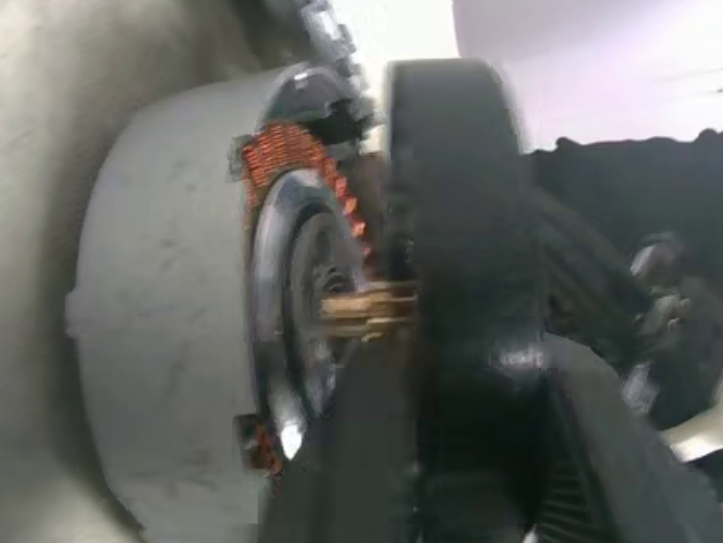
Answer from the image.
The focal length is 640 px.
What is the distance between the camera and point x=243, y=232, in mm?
94 millimeters from the camera.
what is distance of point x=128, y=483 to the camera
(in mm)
Roughly 96 millimeters.
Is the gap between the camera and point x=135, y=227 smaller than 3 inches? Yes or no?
no
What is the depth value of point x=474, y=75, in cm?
Its depth is about 9.4 centimeters.
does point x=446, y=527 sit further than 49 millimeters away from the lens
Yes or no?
yes
